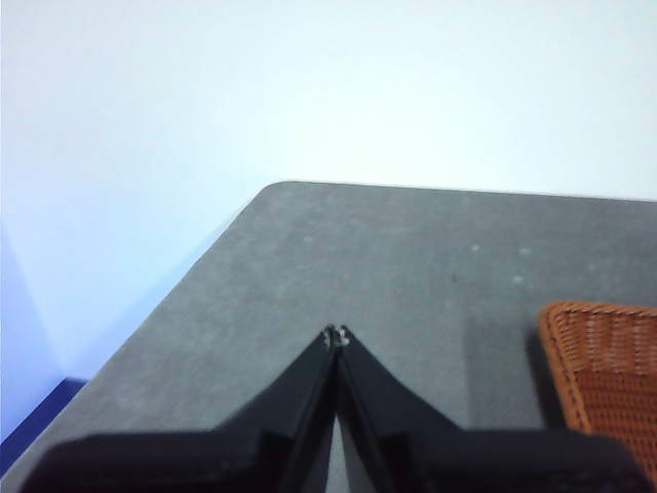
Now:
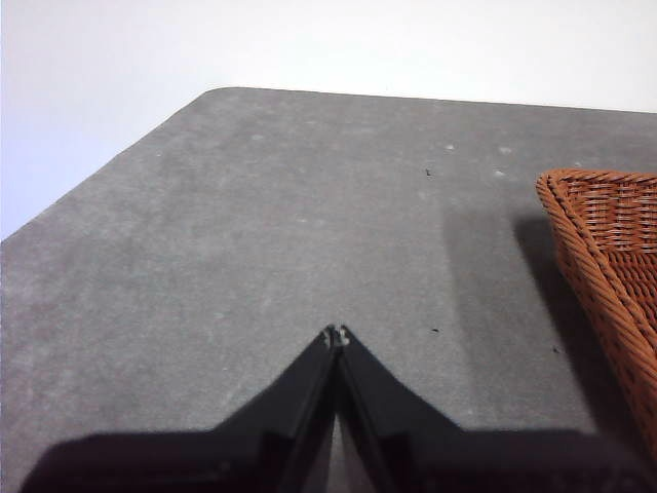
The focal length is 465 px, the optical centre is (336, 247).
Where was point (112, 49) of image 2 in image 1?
[186, 154]
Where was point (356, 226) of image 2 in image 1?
[390, 338]
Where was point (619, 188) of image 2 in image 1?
[612, 319]
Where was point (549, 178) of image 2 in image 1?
[549, 312]
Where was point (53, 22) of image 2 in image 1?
[138, 133]
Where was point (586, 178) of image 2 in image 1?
[583, 310]
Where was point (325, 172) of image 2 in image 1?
[365, 278]
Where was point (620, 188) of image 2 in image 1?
[613, 319]
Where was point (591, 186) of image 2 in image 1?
[588, 317]
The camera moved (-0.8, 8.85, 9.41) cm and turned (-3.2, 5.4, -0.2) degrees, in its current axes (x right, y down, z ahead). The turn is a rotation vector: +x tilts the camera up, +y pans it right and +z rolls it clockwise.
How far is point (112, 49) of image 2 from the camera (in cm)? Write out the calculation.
In image 1: (186, 154)
Lens distortion: small
Without the rotation = (186, 154) rotated by (3.2, -5.4, 0.2) degrees = (134, 122)
Disparity in y = 122 − 49 = 73 px
Pixels from centre = 122 − 247 = -125 px
Depth = (focal length × move down − pixels from centre × move ahead) ÷ disparity = (465 × 8.85 − (-125) × 9.41) ÷ 73 = (4115.25 − (-1176.25)) ÷ 73 = 5291.5 ÷ 73 = 72.5 cm
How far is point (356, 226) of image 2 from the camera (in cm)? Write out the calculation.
In image 1: (390, 338)
Lens distortion: small
Without the rotation = (390, 338) rotated by (3.2, -5.4, 0.2) degrees = (345, 311)
Disparity in y = 311 − 226 = 85 px
Pixels from centre = 311 − 247 = 64 px
Depth = (focal length × move down − pixels from centre × move ahead) ÷ disparity = (465 × 8.85 − 64 × 9.41) ÷ 85 = (4115.25 − 602.24) ÷ 85 = 3513.01 ÷ 85 = 41.3 cm
